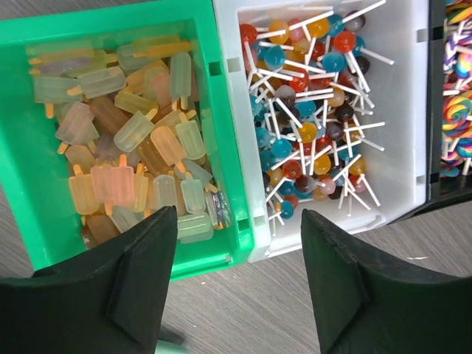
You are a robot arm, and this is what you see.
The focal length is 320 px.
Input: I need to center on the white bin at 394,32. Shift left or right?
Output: For the white bin at 394,32, it's right.
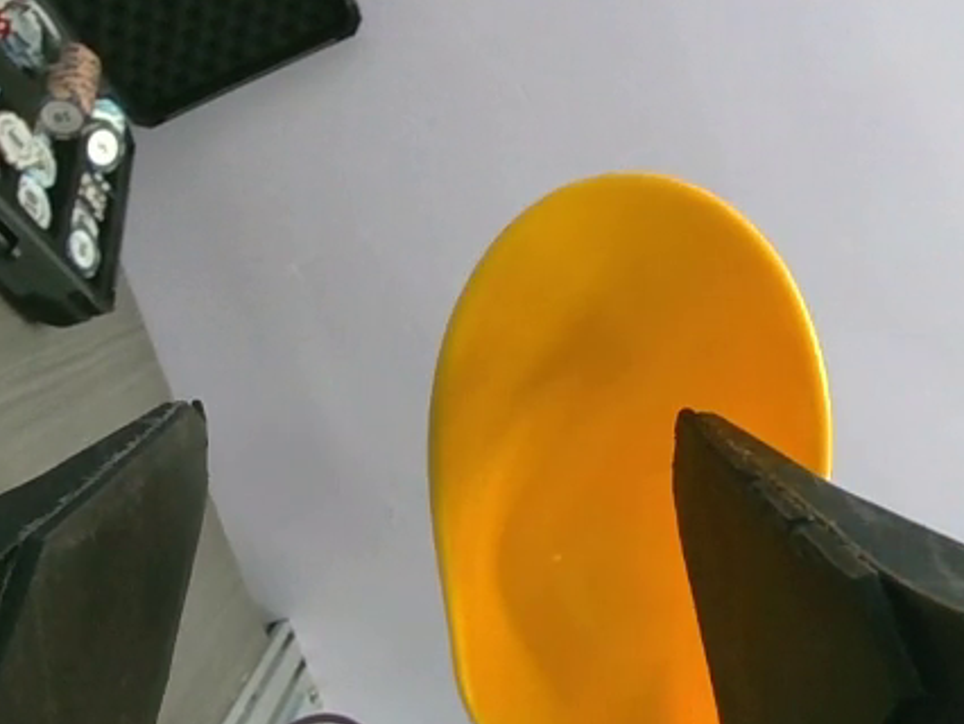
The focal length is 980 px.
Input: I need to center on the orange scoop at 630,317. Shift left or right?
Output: For the orange scoop at 630,317, it's right.
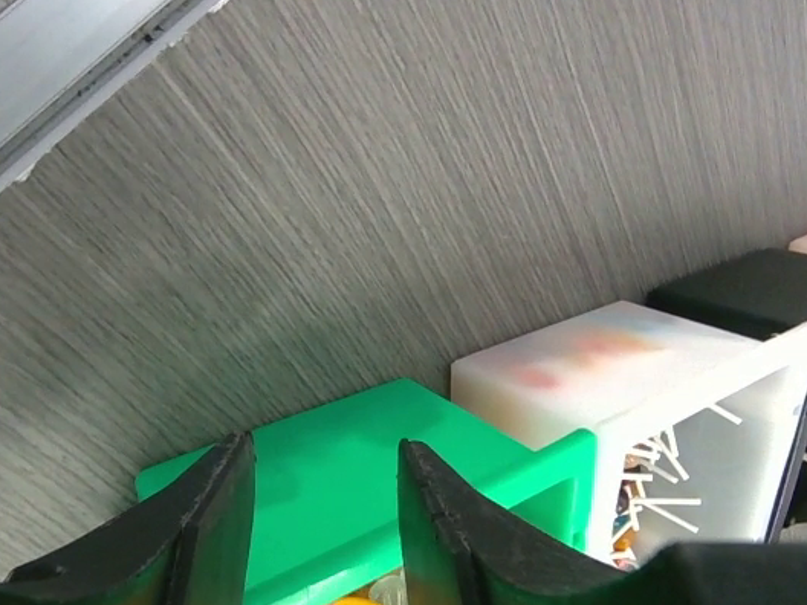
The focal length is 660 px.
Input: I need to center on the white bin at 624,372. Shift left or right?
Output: For the white bin at 624,372, it's right.
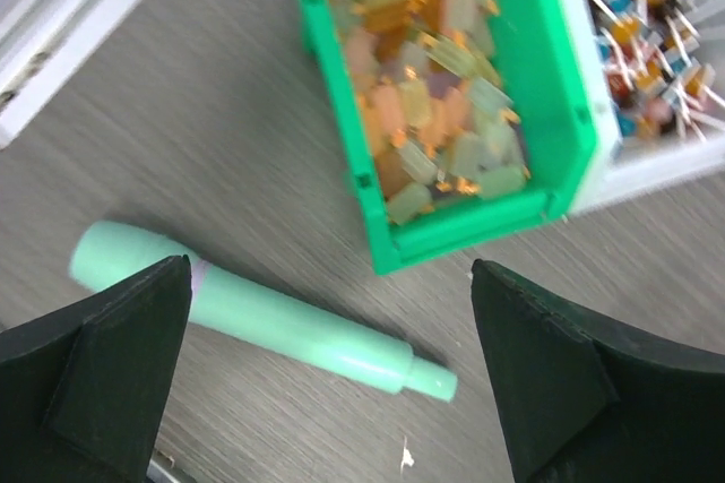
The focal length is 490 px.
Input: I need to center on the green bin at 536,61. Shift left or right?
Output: For the green bin at 536,61, it's right.
